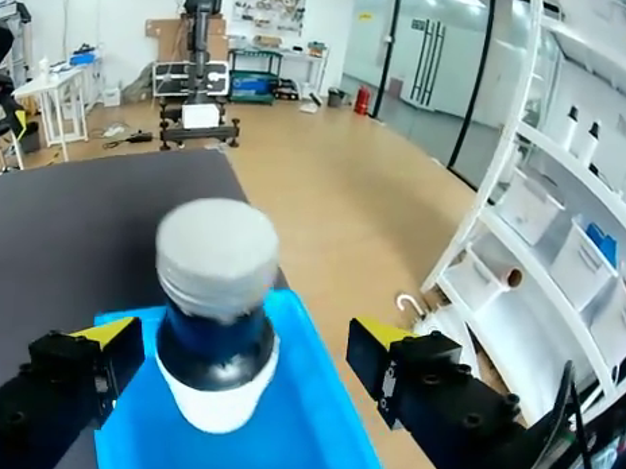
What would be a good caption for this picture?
A robot gripper reaches toward a container with a white top above a bright blue surface in a workshop.
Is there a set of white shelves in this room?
Yes, on the right side.
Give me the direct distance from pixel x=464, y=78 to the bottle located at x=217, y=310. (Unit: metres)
approximately 3.51 m
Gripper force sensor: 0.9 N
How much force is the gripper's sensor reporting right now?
The gripper force sensor is reporting 0.9 N.
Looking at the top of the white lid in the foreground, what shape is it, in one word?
Round
